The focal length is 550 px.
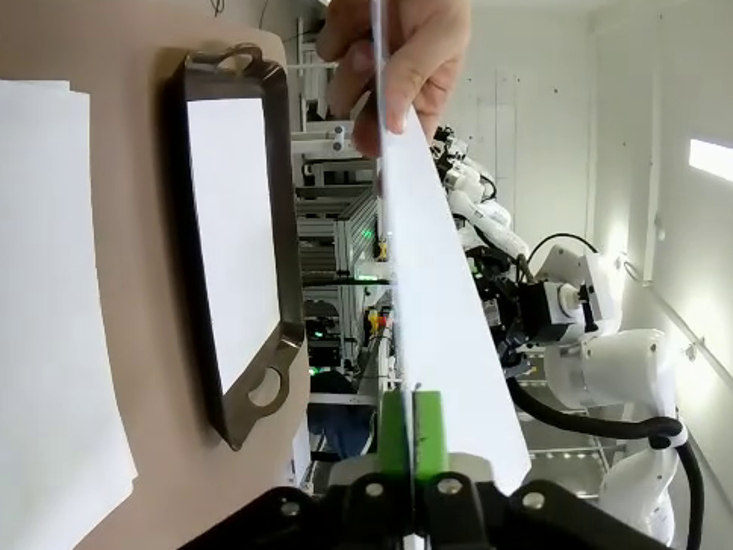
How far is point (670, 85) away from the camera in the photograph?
11.600ft

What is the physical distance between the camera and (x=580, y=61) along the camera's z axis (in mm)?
4858

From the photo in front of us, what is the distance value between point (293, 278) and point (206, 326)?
27.8 cm

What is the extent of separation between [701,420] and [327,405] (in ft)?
7.988

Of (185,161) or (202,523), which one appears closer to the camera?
(185,161)

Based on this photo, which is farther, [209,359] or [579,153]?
[579,153]

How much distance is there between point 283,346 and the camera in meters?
0.746

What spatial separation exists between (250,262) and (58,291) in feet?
1.082

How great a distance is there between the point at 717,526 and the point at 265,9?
430.2cm

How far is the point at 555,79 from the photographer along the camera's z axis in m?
4.936

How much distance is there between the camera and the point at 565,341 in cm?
66.5

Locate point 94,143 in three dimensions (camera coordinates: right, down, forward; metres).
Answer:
(-0.191, -0.090, 0.343)

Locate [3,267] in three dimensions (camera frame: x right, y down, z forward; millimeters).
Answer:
(-204, -2, 262)

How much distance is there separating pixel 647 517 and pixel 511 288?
1.385 ft

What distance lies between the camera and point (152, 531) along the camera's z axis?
1.336 ft

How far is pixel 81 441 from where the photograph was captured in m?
0.327

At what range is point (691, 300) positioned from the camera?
336.3 centimetres

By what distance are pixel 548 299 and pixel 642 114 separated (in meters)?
4.395

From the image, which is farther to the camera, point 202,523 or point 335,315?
point 335,315

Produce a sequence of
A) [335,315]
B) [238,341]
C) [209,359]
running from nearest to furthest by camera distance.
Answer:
[209,359]
[238,341]
[335,315]

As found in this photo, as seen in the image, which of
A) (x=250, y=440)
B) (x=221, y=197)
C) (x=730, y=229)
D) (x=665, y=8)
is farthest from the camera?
(x=665, y=8)

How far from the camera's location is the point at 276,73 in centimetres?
65.7

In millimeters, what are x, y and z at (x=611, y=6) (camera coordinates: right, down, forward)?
(2312, -2531, 4399)
